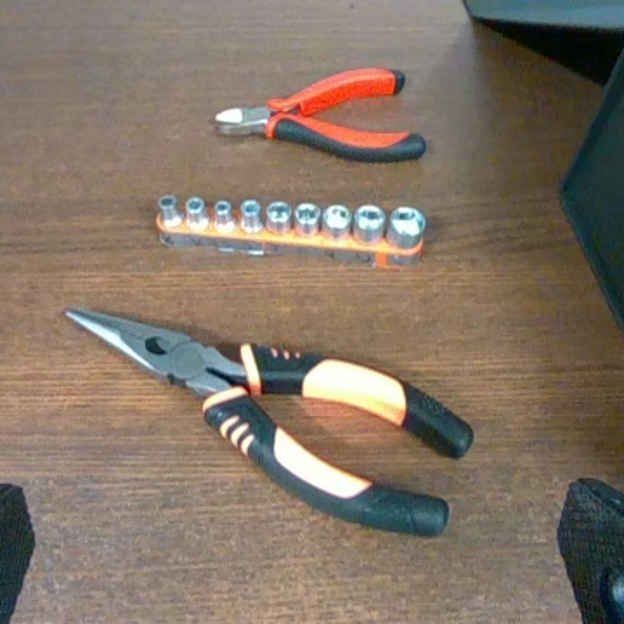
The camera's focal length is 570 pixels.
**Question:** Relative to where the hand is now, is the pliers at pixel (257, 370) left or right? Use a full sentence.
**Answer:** The side of the gripper that the pliers at pixel (257, 370) is on is the left.

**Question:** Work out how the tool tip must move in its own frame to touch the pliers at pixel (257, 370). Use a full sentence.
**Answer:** In the tool frame, the offset from the fingertips to the pliers at pixel (257, 370) is 15 mm left, 39 mm down and 109 mm forward.

